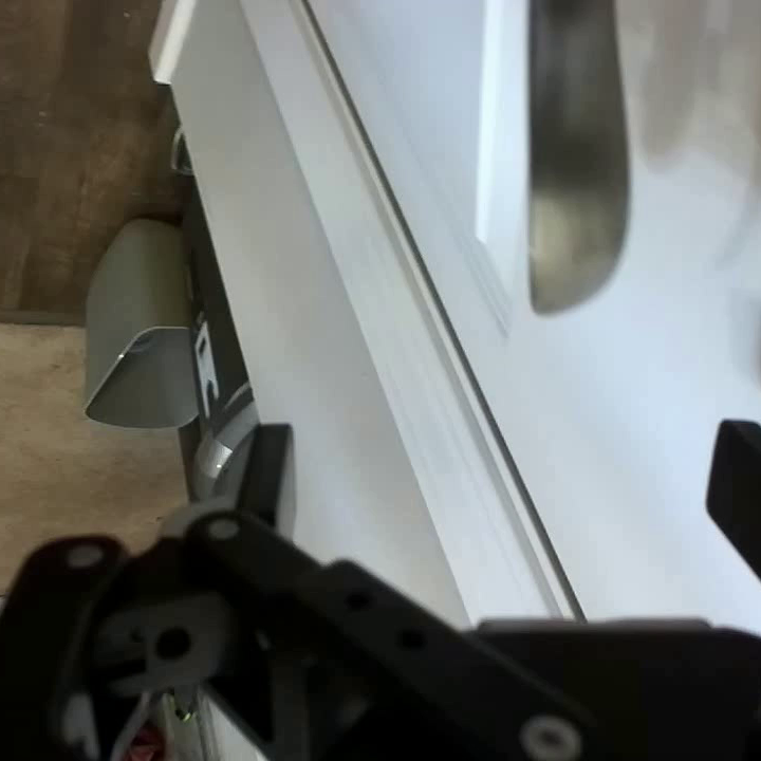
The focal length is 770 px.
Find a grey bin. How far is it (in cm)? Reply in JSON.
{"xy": [142, 376], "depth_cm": 124.7}
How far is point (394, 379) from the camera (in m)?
0.546
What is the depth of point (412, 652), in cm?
8.3
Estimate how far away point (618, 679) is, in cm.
8.8
